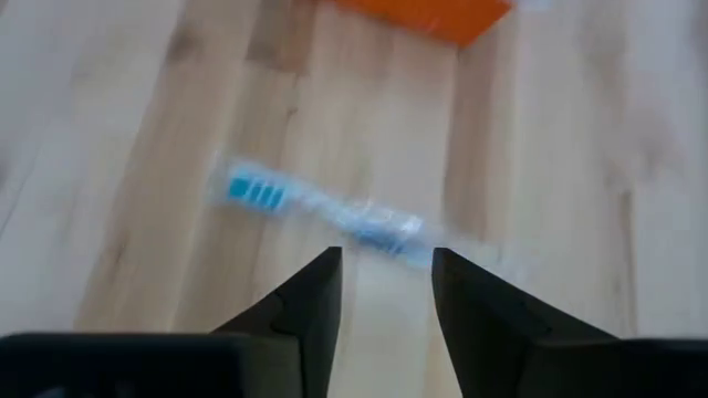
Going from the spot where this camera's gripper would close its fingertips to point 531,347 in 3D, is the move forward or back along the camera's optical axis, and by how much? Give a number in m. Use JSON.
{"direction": "back", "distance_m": 0.052}

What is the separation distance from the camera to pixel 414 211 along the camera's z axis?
211 millimetres

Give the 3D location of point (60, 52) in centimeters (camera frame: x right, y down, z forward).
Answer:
(-16.3, -8.2, 19.8)

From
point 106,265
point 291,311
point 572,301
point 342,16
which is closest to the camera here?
point 291,311

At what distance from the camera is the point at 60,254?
0.175m

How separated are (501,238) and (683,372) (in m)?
0.189

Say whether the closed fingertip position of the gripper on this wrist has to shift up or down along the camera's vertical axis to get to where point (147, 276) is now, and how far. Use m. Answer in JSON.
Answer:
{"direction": "down", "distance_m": 0.020}

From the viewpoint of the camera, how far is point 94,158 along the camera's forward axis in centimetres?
18.9

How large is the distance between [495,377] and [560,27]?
281 millimetres

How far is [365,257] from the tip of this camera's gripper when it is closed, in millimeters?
92

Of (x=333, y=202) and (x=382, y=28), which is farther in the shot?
(x=382, y=28)

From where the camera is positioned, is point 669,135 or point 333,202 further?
point 669,135

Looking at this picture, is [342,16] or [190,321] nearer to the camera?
[190,321]

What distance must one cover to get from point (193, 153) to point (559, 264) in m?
0.224

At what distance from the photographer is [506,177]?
0.226 meters

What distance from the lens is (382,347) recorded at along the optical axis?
0.190 m

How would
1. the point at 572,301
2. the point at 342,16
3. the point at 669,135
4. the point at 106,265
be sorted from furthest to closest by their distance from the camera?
the point at 669,135
the point at 342,16
the point at 572,301
the point at 106,265

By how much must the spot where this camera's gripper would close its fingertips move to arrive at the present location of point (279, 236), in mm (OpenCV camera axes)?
(-51, 1, 86)

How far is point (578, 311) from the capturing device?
0.213m

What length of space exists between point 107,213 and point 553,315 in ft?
0.661

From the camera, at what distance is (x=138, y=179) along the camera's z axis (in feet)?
0.623

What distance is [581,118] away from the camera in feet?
0.806

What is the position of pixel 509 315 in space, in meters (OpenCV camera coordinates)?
(0.028, 0.021, 0.065)

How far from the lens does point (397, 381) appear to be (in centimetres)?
18.8

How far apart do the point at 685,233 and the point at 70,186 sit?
14.62 inches

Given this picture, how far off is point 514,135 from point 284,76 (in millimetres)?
151

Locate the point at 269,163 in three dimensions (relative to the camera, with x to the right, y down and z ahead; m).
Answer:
(-0.048, -0.021, 0.203)
